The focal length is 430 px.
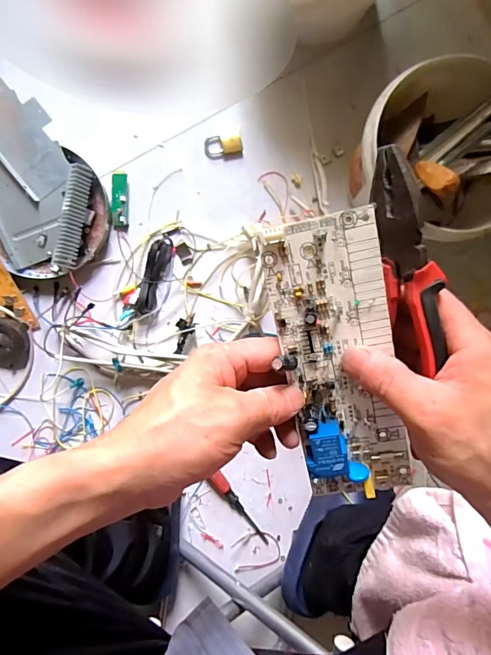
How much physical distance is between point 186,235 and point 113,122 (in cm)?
21.4

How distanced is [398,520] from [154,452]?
1.185 ft

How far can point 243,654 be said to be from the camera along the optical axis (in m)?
0.35

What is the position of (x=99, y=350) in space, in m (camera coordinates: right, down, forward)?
(-0.226, 0.036, 0.661)

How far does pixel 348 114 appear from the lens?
69.0 centimetres

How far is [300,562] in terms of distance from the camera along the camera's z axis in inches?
25.08

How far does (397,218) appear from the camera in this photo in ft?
0.81

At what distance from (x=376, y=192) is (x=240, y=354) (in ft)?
0.41

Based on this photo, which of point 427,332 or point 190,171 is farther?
point 190,171

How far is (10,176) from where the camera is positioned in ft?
2.09

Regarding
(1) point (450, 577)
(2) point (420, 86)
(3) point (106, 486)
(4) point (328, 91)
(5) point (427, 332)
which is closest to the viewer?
(3) point (106, 486)

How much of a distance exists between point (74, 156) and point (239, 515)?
0.62 meters

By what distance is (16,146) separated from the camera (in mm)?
633

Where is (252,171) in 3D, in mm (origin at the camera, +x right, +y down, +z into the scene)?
(12, -250, 687)

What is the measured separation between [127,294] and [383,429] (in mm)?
497

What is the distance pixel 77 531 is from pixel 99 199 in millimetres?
554

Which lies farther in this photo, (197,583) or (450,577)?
(197,583)

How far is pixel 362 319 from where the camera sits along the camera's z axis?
0.872 ft

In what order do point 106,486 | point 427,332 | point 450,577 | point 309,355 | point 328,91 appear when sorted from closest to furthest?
point 106,486
point 427,332
point 309,355
point 450,577
point 328,91

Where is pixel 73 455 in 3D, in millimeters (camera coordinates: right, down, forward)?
(-89, 67, 222)

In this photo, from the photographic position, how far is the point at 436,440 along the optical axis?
235mm

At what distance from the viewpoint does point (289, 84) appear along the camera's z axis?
68.3cm

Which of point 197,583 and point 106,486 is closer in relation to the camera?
point 106,486
